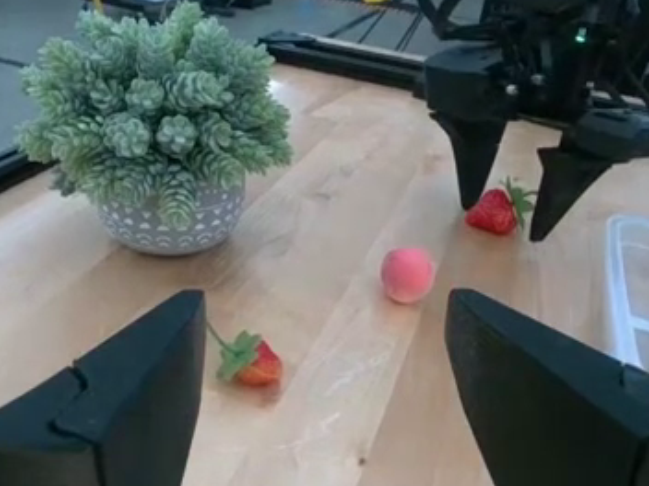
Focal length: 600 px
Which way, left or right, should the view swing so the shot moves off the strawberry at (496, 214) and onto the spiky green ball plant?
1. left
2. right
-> 1
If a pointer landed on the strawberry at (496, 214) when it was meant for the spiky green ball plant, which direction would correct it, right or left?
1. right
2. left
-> 2
